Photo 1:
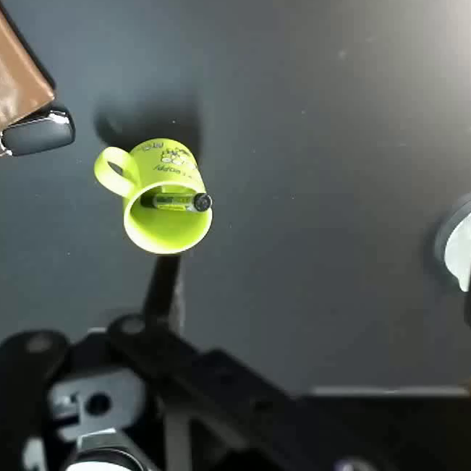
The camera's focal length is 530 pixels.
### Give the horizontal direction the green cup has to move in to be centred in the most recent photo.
right

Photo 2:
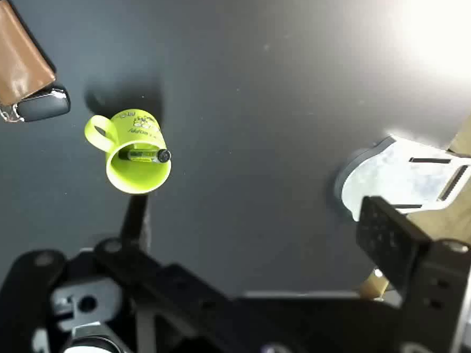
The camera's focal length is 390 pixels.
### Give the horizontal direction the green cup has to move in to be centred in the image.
right

